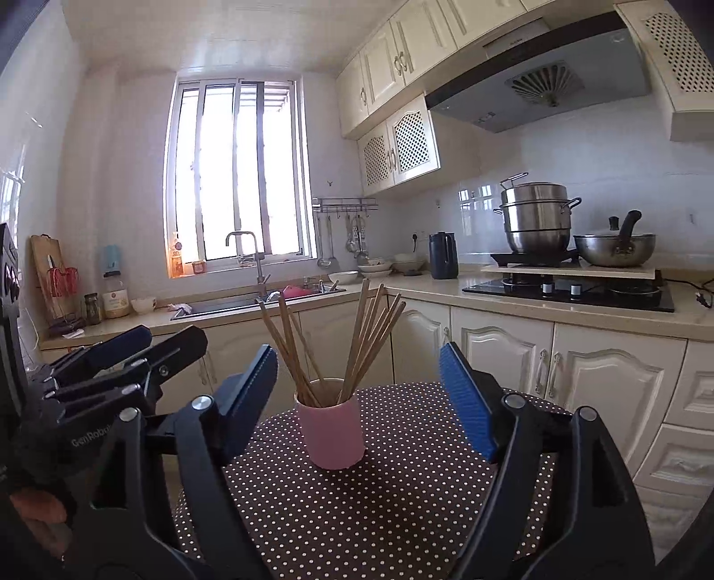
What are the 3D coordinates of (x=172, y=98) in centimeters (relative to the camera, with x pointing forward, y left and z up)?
(116.5, 117.7, 112.7)

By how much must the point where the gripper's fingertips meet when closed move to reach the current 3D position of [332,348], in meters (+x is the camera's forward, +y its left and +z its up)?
(1.024, 0.113, -0.271)

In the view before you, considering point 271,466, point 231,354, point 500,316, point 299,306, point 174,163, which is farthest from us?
point 174,163

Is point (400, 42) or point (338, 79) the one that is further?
point (338, 79)

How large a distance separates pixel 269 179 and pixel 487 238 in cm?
136.7

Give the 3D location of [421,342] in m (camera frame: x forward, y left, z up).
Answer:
(1.104, -0.261, -0.274)

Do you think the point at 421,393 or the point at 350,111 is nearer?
the point at 421,393

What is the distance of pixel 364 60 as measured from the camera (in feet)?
4.380

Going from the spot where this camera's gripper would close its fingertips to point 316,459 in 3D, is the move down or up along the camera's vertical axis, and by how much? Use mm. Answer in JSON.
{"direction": "down", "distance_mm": 206}

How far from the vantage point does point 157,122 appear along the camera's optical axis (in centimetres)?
114.5

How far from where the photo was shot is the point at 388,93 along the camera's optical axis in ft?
4.027

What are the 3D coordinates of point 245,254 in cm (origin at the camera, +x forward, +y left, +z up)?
(155.5, 67.4, 13.5)

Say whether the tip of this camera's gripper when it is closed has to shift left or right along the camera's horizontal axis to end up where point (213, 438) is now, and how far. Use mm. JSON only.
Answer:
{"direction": "left", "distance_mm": 42}

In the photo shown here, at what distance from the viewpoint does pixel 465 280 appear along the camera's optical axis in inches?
45.54

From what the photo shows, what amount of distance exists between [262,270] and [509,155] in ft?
4.815

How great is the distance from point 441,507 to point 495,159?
146.2 cm

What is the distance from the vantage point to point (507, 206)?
865 mm

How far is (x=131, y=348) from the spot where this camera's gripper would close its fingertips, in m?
0.175

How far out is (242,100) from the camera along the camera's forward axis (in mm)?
1496

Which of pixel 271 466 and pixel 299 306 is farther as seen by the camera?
pixel 299 306

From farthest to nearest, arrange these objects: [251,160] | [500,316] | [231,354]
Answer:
[251,160] > [231,354] > [500,316]

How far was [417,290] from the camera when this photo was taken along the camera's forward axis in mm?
1098

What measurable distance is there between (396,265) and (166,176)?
1.542 m

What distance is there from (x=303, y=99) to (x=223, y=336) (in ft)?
5.234

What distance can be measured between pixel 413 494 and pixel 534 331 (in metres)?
0.586

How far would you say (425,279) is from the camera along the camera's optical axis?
4.435 feet

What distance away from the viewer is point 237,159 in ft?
4.999
